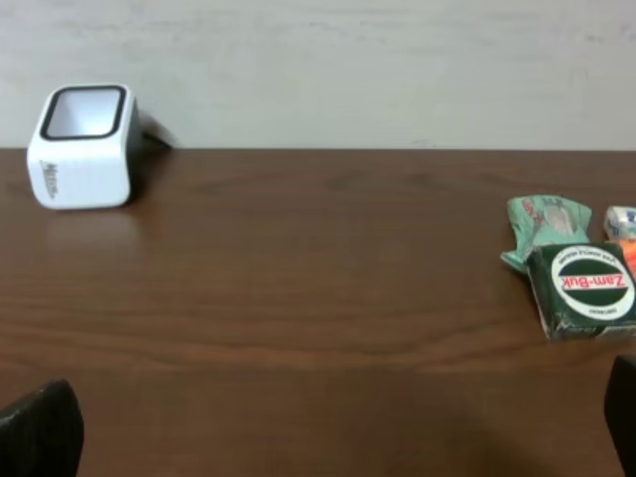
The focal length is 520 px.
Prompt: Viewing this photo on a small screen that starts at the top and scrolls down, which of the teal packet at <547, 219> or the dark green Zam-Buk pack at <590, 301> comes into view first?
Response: The teal packet.

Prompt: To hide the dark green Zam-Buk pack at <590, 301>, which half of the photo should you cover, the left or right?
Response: Right.

